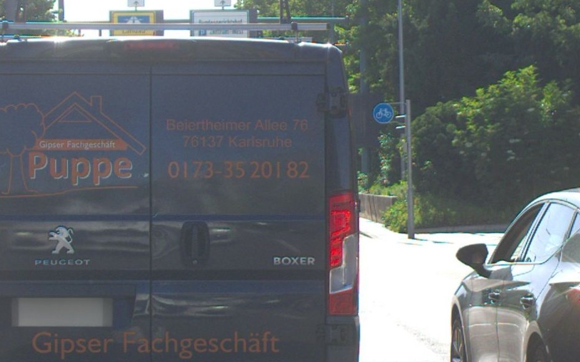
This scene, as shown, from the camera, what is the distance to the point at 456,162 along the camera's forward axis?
59.1 meters

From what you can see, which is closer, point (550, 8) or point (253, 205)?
point (253, 205)

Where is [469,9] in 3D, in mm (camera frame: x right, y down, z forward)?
(5461, -5206, 65431)

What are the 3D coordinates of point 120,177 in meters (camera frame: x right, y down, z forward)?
(-0.81, -0.02, 10.16)

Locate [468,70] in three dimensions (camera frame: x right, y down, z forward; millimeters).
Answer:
(5336, -3300, 64207)

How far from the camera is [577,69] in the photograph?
211ft

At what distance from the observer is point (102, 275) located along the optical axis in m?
10.1

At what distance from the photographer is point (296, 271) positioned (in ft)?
33.4

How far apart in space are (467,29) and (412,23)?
9.08 ft

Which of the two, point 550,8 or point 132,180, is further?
point 550,8

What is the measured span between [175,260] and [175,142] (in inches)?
22.1

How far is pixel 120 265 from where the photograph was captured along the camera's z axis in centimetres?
1016

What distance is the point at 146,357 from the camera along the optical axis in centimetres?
1020

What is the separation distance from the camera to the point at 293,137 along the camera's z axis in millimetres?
10183

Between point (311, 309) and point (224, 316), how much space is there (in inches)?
16.6

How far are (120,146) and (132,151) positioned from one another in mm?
61

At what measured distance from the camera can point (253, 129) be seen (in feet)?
33.6

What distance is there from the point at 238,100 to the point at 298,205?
578mm

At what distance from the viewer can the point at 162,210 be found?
10211mm

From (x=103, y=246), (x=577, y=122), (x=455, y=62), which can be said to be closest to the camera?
(x=103, y=246)

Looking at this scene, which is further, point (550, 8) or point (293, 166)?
point (550, 8)

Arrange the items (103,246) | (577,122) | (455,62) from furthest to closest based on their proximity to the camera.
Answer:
(455,62), (577,122), (103,246)

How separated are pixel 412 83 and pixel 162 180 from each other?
5648 centimetres
